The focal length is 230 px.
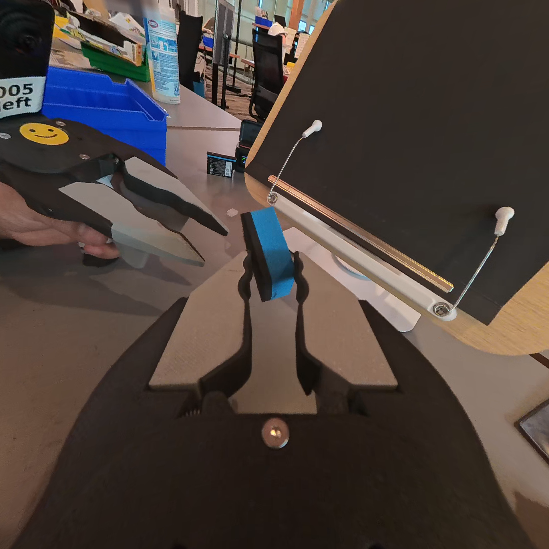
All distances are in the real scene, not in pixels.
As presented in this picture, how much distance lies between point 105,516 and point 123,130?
424 millimetres

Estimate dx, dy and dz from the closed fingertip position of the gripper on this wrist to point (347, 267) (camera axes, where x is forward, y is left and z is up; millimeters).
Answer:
(185, -108, -4)

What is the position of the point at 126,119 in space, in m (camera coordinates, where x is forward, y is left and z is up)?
(0.320, 0.206, 0.215)

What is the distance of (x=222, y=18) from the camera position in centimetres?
146.0

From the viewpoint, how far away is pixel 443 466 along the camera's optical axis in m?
0.048

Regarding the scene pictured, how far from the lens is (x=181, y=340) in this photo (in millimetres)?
75

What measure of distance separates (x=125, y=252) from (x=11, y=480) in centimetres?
15.2

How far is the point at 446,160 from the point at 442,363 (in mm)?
215

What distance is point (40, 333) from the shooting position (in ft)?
0.628

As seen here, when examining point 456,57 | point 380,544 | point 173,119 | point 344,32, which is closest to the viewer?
point 380,544

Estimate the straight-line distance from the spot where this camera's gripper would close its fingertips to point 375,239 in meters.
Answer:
0.121

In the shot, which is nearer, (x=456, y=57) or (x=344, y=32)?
(x=456, y=57)

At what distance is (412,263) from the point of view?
208 mm

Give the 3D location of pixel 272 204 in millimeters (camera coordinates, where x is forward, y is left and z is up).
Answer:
(252, 2, 76)

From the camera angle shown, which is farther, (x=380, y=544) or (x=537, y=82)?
(x=537, y=82)

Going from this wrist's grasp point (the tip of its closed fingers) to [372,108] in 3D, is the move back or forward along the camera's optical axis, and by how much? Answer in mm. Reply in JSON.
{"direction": "forward", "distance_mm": 72}

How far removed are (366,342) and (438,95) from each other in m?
0.247

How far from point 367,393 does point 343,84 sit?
11.40 inches

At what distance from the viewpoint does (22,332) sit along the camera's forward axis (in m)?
0.189

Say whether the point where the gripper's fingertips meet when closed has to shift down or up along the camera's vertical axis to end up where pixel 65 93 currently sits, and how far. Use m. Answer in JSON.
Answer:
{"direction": "up", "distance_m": 0.304}

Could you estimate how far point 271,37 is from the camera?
1.884 m

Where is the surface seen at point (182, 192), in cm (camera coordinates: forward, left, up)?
(19.9, 8.0, 7.1)

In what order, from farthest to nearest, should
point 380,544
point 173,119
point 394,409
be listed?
point 173,119 → point 394,409 → point 380,544

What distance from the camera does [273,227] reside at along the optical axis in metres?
0.140

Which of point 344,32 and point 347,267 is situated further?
point 347,267

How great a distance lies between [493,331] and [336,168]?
200 mm

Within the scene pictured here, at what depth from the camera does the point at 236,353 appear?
7.1 centimetres
